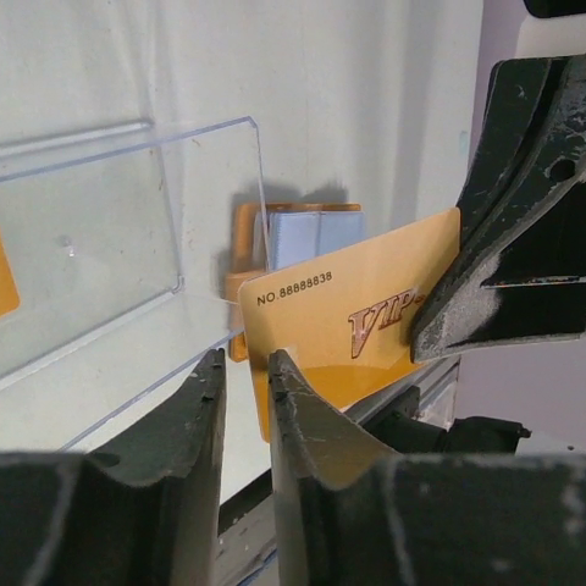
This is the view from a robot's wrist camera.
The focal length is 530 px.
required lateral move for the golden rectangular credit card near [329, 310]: right
